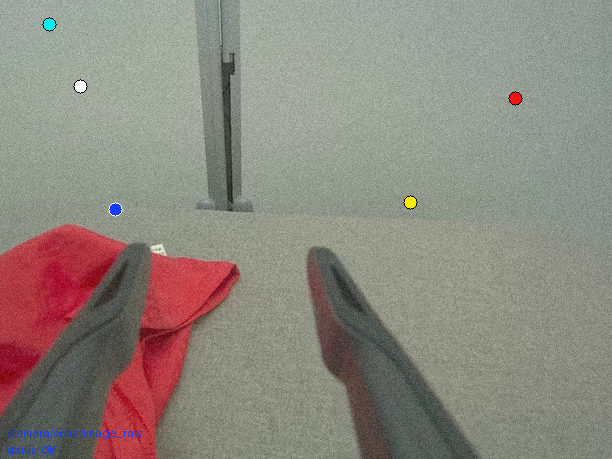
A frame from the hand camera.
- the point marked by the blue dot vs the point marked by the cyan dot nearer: The point marked by the blue dot.
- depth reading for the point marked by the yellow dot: 76.9 centimeters.
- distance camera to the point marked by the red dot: 67.8 centimeters.
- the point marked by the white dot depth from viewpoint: 65.1 centimeters.
